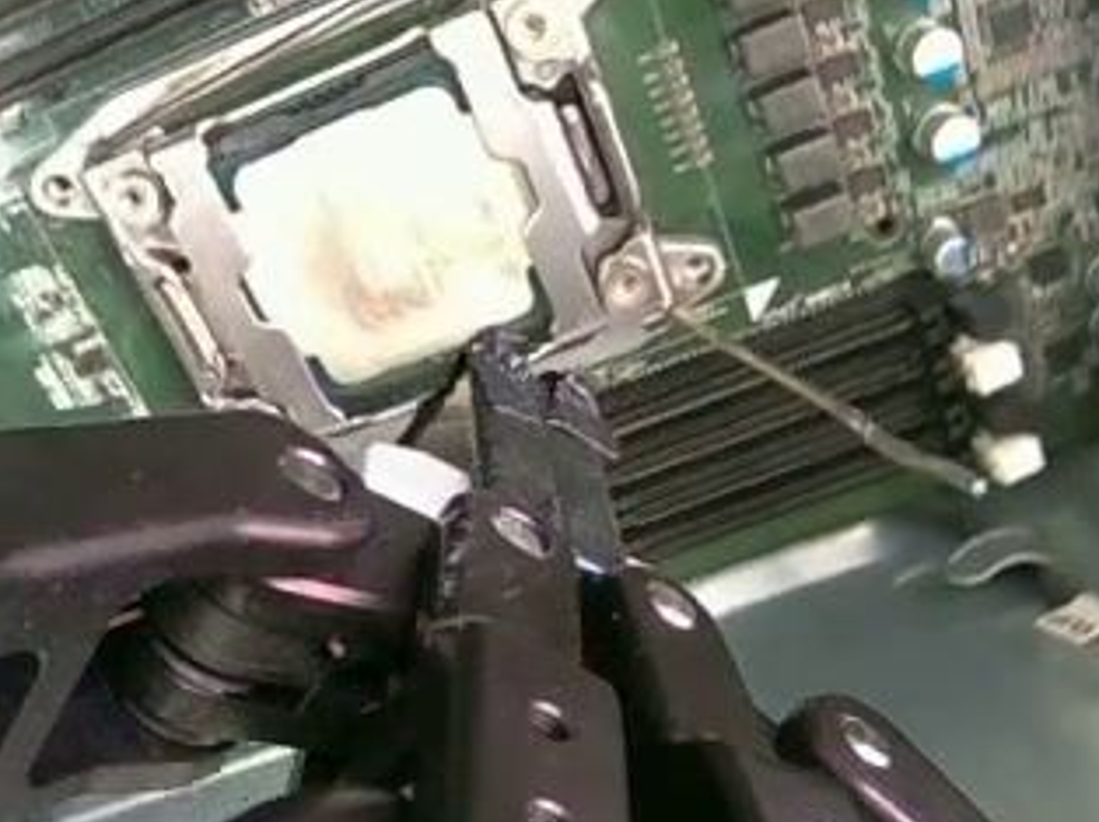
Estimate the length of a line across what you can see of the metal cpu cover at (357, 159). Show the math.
Physical span: about 6.2 cm
Edges: (313, 12), (422, 373)
Span in pixels = sqrt((422 - 313)^2 + (373 - 12)^2) = 377 px
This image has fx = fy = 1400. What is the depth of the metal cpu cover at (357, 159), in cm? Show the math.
Depth = focal length * physical span / span in pixels = 1400 * 6.2 / 377 = 23.0 cm
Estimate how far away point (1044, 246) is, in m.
0.240
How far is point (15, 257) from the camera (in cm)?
23.7
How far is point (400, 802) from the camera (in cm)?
8.7
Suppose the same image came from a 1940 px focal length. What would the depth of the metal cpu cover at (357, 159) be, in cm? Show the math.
Depth = focal length * physical span / span in pixels = 1940 * 6.2 / 377 = 31.9 cm
